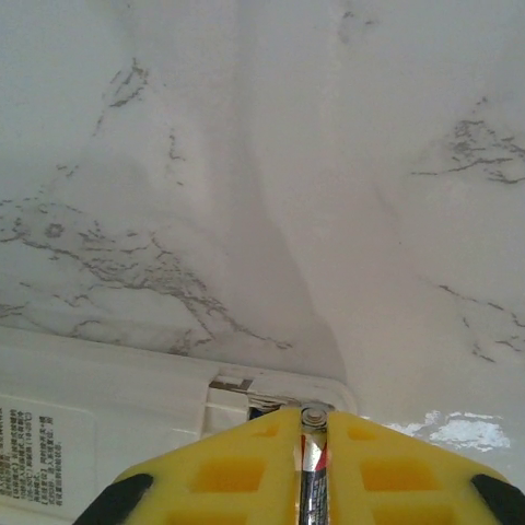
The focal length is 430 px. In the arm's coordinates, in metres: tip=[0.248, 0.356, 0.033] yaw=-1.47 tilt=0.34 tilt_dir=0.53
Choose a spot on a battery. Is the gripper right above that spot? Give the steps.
Battery: at (314, 471)
Where the gripper would land: (323, 400)
Offset right in the picture ≈ 0.000 m
Offset up in the picture ≈ -0.013 m
Picture right, in the arm's axes = (cos(yaw), sin(yaw)) = (cos(-1.47), sin(-1.47)) = (0.101, -0.995)
Picture up, in the arm's axes = (-sin(yaw), cos(yaw)) = (0.995, 0.101)
Move = offset right × picture right + offset up × picture up = 0.000 × (0.101, -0.995) + (-0.013) × (0.995, 0.101) = (-0.013, -0.001) m
New position = tip + move = (0.248, 0.356) + (-0.013, -0.001) = (0.235, 0.355) m
Length of the move = √((-0.013)² + (-0.001)²) = 0.013 m
Lined up (within 0.02 m)? 0.013 < 0.02, so yes
